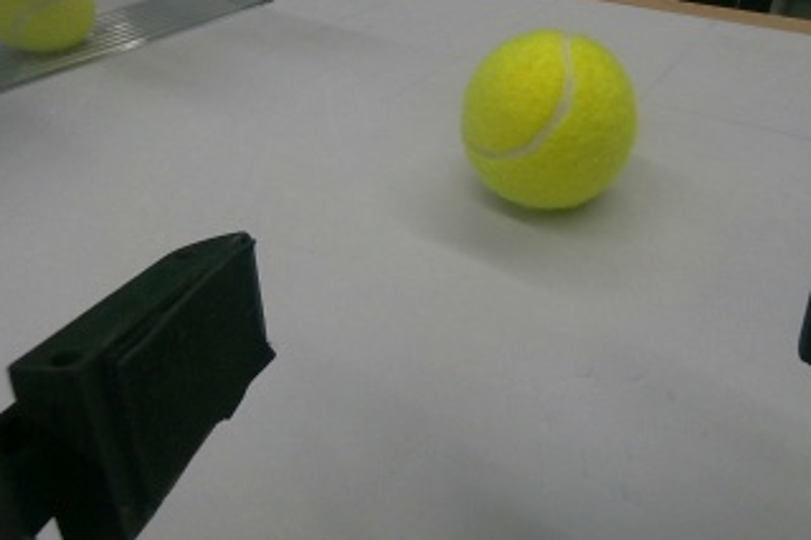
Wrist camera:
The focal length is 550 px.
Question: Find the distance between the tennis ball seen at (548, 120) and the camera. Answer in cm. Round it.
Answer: 18cm

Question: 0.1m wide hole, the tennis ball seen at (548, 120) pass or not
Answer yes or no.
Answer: Yes

